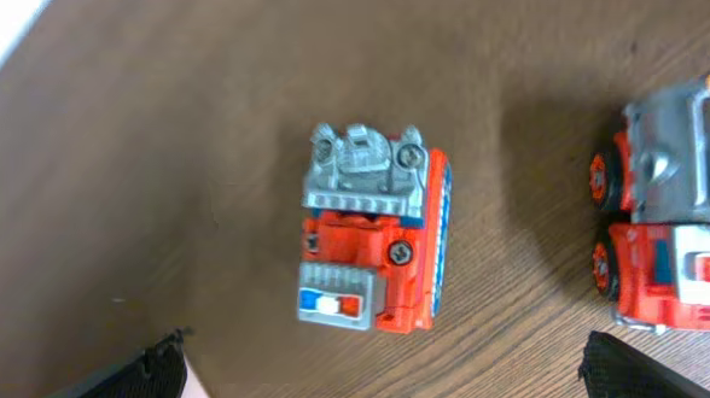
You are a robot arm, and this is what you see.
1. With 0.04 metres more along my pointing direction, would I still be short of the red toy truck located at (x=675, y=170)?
Yes.
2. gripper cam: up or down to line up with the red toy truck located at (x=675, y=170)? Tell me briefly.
Needs to go up.
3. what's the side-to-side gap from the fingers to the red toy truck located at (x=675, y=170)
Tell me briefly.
Close to 0.106 metres to the right.
